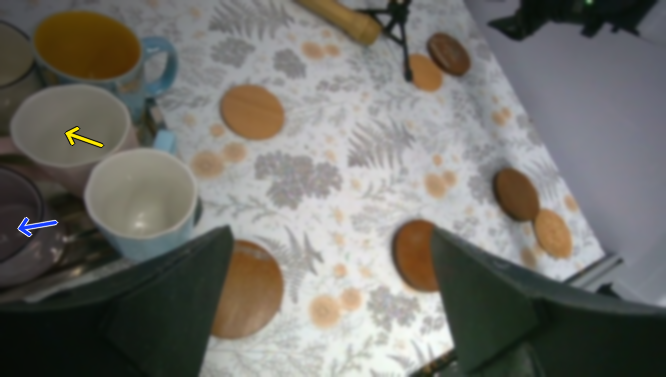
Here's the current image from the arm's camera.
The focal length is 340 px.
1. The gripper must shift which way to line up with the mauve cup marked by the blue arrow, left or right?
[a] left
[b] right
a
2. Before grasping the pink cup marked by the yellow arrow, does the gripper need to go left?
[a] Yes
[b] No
a
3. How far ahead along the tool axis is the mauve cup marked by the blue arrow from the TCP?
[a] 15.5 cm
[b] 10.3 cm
b
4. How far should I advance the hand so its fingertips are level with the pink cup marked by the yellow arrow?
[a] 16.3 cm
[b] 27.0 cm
a
